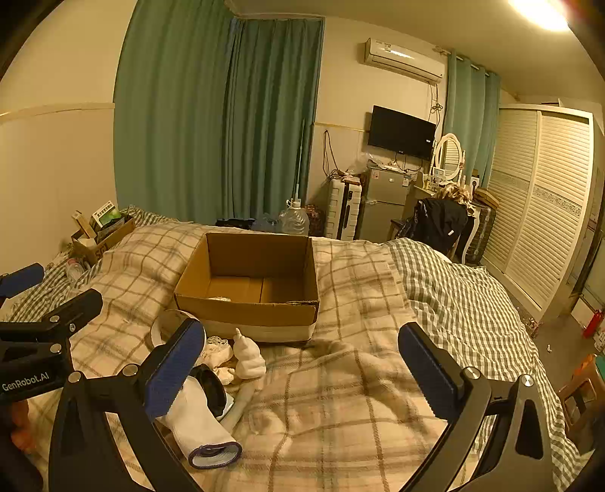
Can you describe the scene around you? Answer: I am in a bedroom, facing a bed covered with plaid and checked bedding, with a cardboard box and a small pile of mixed items on it. Behind the bed are green curtains, a suitcase, a small fridge, a wall-mounted screen and a mirror. A white wardrobe with slatted doors stands on the right.
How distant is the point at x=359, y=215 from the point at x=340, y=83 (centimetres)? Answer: 141.5 centimetres
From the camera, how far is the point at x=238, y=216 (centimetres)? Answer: 259.2 centimetres
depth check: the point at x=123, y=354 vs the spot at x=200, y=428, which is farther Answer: the point at x=123, y=354
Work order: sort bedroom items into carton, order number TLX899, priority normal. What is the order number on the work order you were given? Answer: TLX899
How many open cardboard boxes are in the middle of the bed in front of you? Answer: There is one open cardboard box in the middle of the bed.
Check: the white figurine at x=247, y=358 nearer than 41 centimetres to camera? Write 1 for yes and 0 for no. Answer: 1
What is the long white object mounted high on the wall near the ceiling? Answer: It is an air conditioner.
